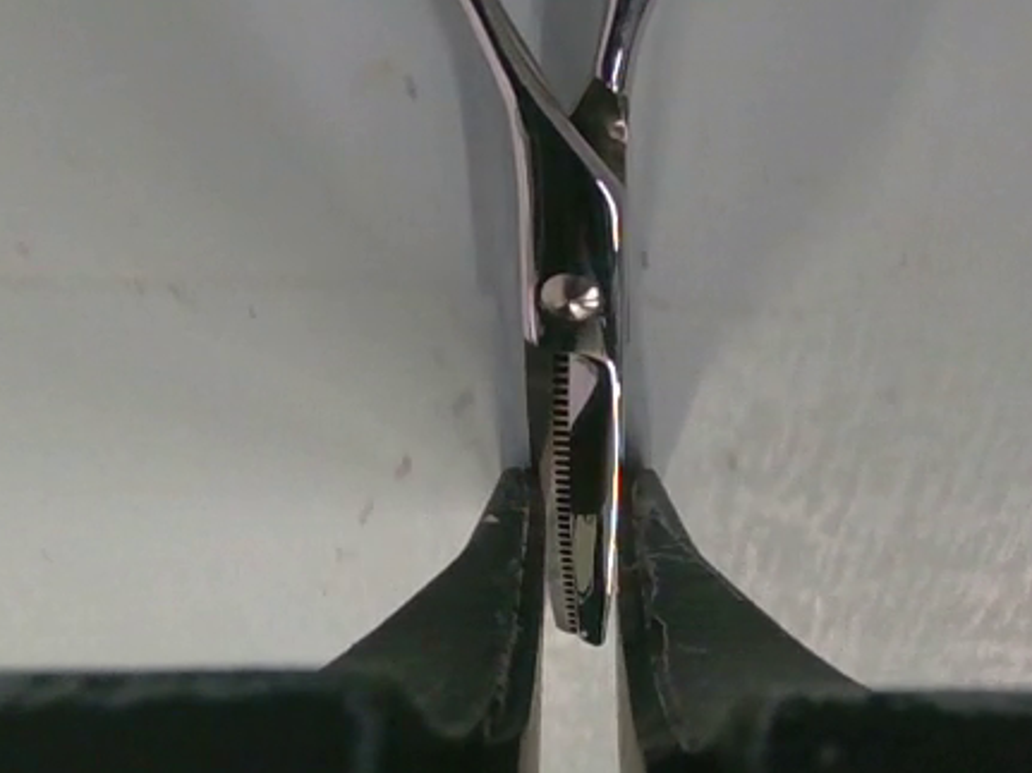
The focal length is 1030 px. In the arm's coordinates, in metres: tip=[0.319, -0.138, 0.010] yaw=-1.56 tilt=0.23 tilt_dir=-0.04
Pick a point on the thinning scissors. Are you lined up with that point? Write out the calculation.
Thinning scissors: at (568, 144)
Where the gripper would land: (589, 491)
Offset right in the image: about -0.001 m
Offset up in the image: about 0.056 m
Image right, in the arm's axes = (cos(yaw), sin(yaw)) = (cos(-1.56), sin(-1.56)) = (0.011, -1.000)
Image up, in the arm's axes = (-sin(yaw), cos(yaw)) = (1.000, 0.011)
Move = offset right * image right + offset up * image up = -0.001 * (0.011, -1.000) + 0.056 * (1.000, 0.011) = (0.056, 0.002) m
Goal = tip + move = (0.319, -0.138) + (0.056, 0.002) = (0.375, -0.136) m
Length of the move = sqrt(0.056^2 + 0.002^2) = 0.056 m
Lined up (within 0.02 m)? 0.056 >= 0.02, so no
